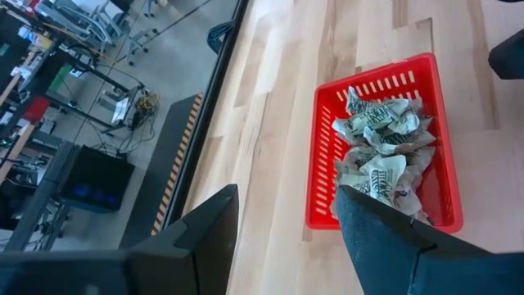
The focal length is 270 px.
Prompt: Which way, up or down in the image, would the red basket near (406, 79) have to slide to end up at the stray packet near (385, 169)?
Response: down

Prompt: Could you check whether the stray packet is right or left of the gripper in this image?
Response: right

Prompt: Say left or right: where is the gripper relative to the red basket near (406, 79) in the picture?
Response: left

